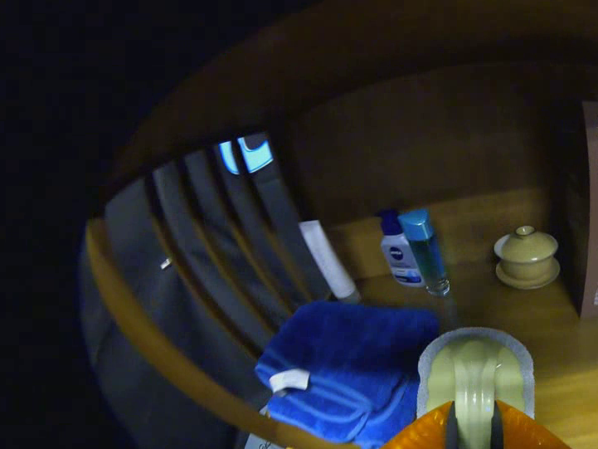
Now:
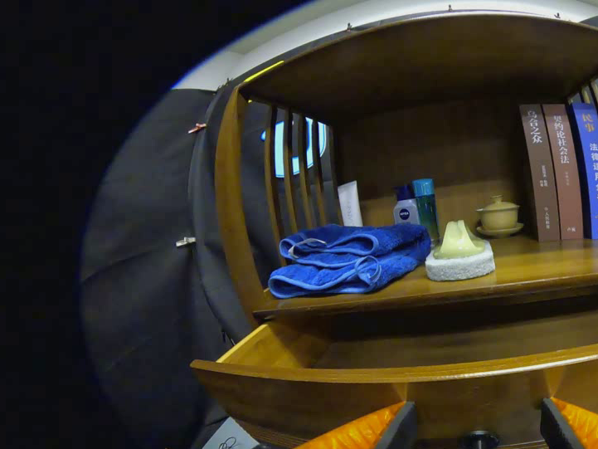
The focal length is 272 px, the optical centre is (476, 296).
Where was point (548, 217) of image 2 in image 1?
out of view
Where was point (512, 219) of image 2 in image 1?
[546, 267]
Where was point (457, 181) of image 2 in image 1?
[465, 193]
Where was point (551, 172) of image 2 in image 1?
out of view
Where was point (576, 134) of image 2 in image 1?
out of view
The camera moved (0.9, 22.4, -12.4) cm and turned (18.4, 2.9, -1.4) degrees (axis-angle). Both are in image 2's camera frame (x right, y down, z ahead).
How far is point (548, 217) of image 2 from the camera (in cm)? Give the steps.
Match in image 1: out of view, so can't triangulate
Depth ≈ 39.2 cm
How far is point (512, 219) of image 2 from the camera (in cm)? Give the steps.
Match in image 1: (546, 267)
Lens distortion: too large to triangulate
Depth ≈ 46.1 cm
